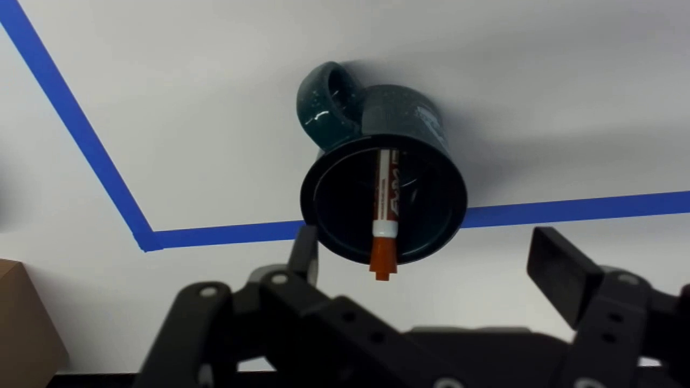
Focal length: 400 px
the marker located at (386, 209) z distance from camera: 10.4 inches
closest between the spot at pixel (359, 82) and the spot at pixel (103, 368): The spot at pixel (359, 82)
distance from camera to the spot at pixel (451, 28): 10.6 inches
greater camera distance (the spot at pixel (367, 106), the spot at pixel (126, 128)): The spot at pixel (126, 128)
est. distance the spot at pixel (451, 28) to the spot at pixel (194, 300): 9.6 inches
